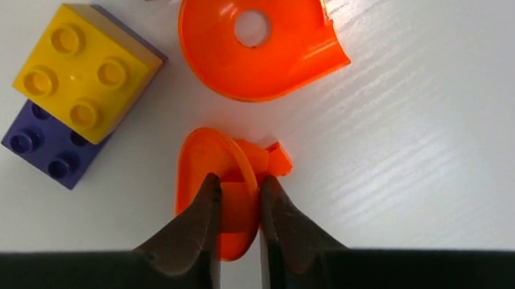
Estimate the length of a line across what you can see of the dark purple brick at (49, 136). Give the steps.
Physical size ≈ 3.0 cm
Edges: (17, 115), (89, 163)
Size in pixels = √((89 − 17)² + (163 − 115)²) = 87 px
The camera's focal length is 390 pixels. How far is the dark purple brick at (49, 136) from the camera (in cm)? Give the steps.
Distance from the camera = focal length × physical size / size in pixels = 390 × 3.0 / 87 = 13.4 cm
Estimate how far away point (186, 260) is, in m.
0.07
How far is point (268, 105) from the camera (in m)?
0.15
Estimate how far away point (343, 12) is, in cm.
13.9
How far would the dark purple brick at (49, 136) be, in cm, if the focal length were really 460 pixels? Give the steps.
Distance from the camera = focal length × physical size / size in pixels = 460 × 3.0 / 87 = 15.9 cm
